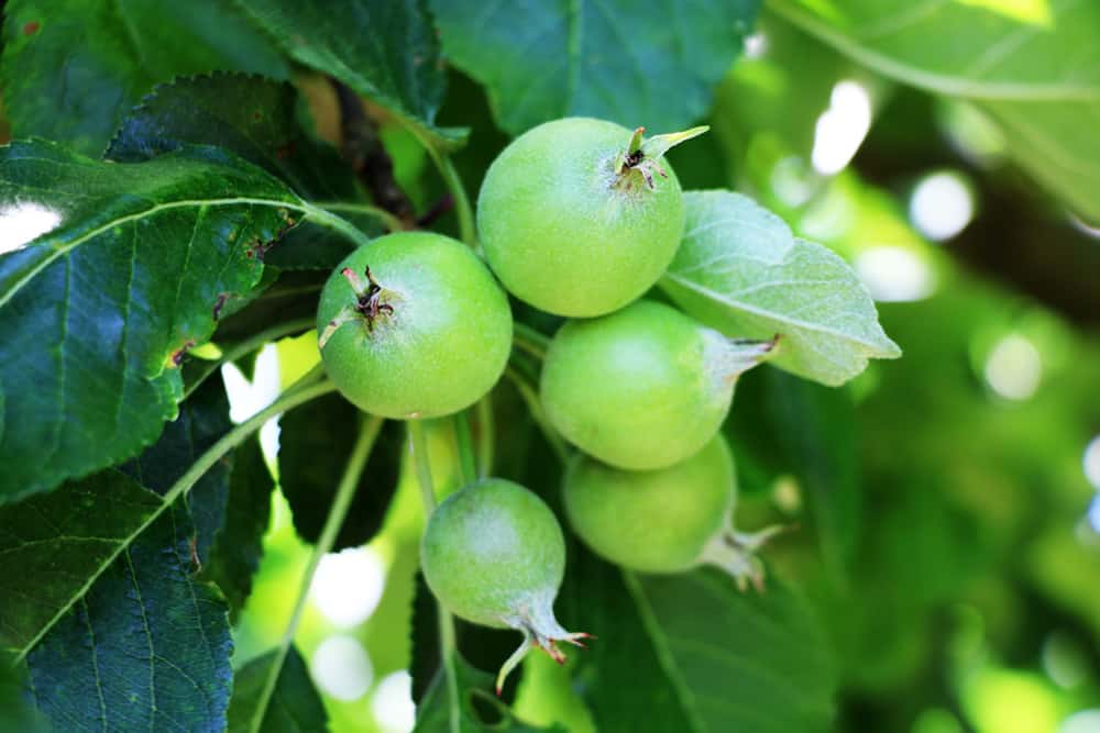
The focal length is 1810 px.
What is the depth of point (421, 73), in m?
0.26
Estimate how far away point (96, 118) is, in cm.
25.9
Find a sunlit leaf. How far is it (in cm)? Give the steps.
Location: (773, 288)
Opposite edges: (685, 226), (897, 356)
Size in the image = sqrt((897 - 685)^2 + (356 - 226)^2) = 249 px
Physical size ≈ 3.2 cm
Depth = focal length * physical size / size in the image = 1810 * 3.2 / 249 = 23.3 cm
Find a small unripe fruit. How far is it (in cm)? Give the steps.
Location: (642, 384)
Opposite edges: (541, 395), (770, 348)
Size in the image = sqrt((770 - 541)^2 + (395 - 348)^2) = 234 px
Physical size ≈ 3.0 cm
Depth = focal length * physical size / size in the image = 1810 * 3.0 / 234 = 23.2 cm
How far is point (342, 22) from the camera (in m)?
0.25
